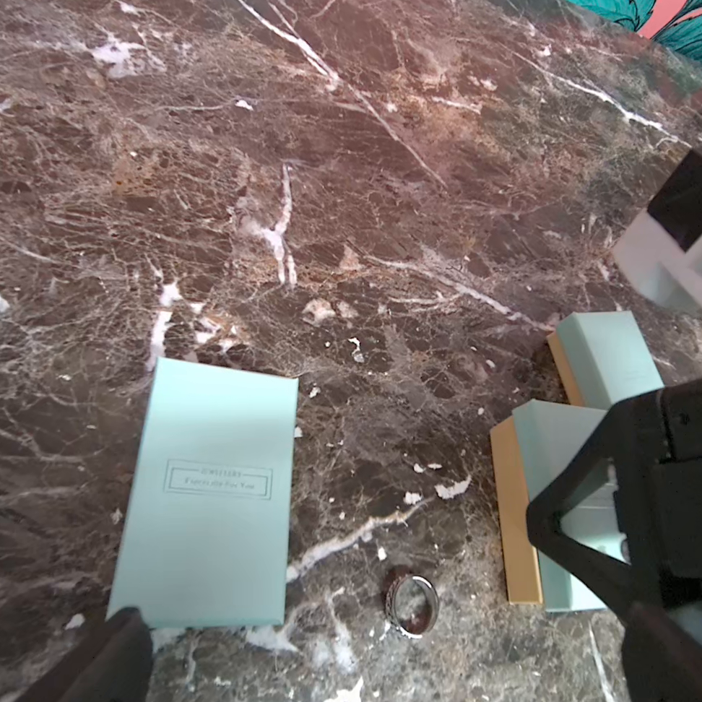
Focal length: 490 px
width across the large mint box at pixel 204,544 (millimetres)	50
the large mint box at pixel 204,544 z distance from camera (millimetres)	155
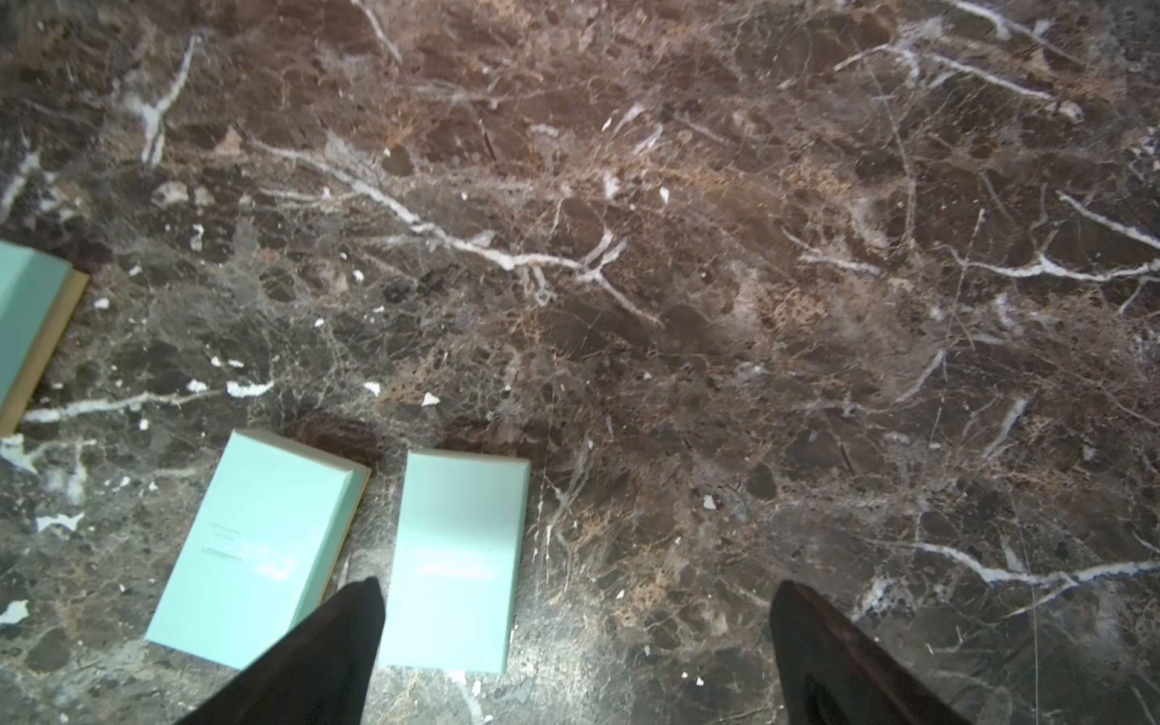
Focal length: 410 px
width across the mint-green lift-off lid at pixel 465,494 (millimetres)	50
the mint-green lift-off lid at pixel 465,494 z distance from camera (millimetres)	173
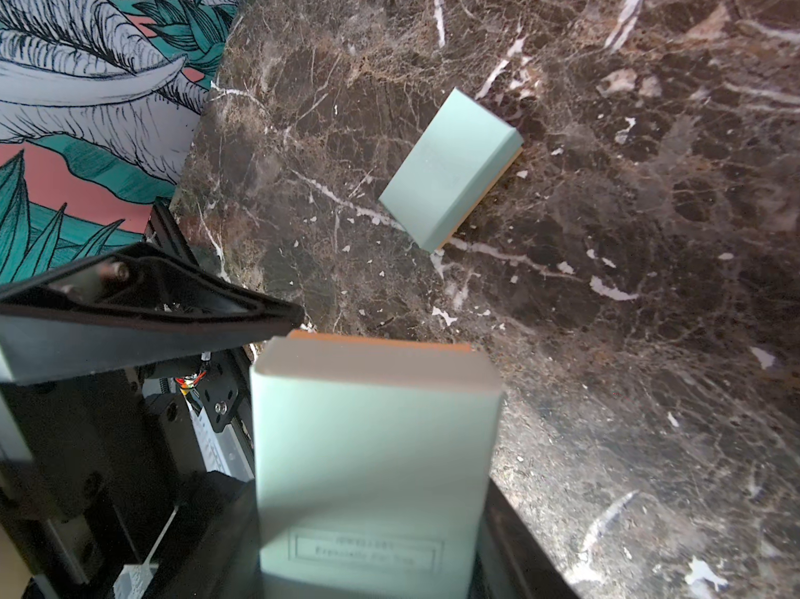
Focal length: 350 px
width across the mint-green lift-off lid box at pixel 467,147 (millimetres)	55
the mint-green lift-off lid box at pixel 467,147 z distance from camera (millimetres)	208
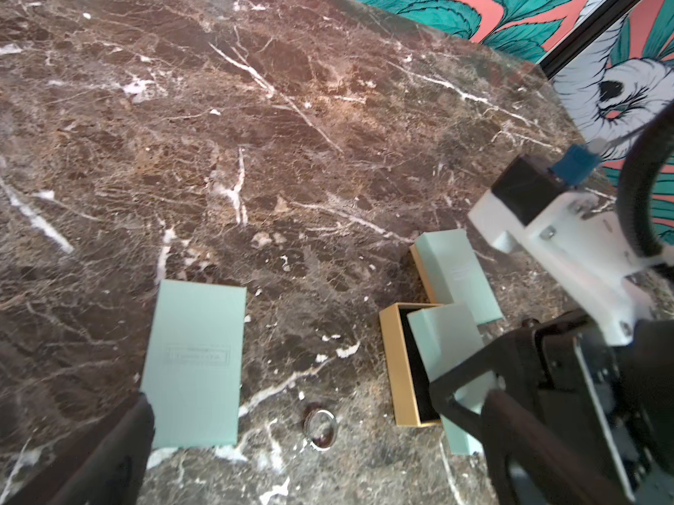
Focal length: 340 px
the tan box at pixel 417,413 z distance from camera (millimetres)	229
